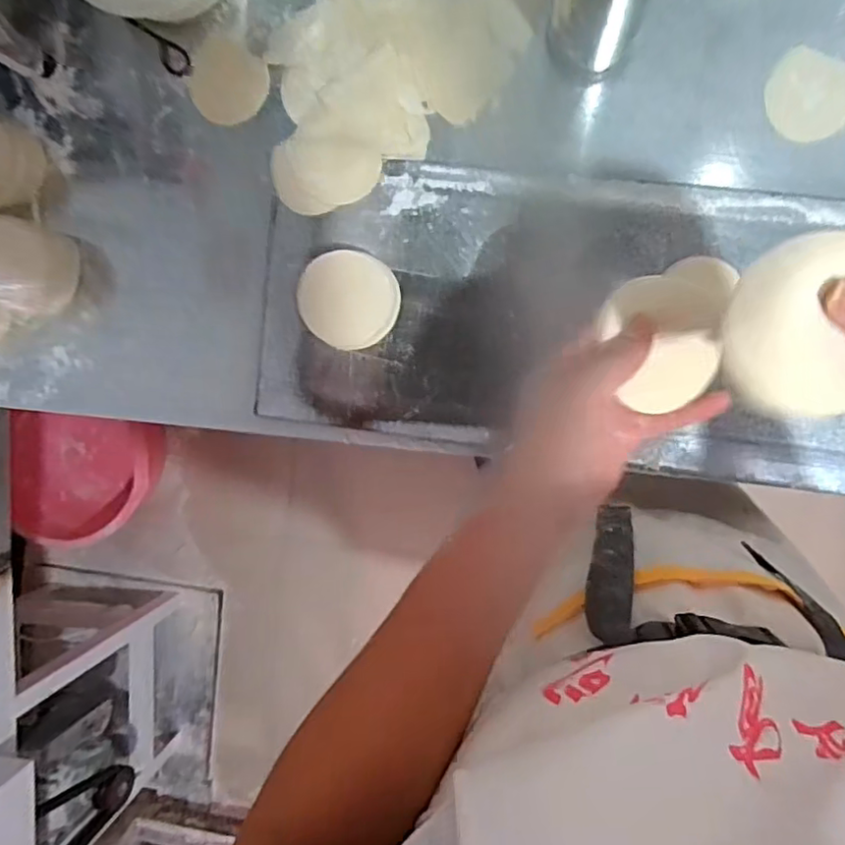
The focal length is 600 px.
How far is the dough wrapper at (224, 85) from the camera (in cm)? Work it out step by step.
Opposite edges: (224, 35), (224, 126)
True size ~ 9.2 cm
Size in the image = 126 - 35 = 91 px
Distance = focal length * true size / size in the image = 600 * 9.2 / 91 = 60.7 cm
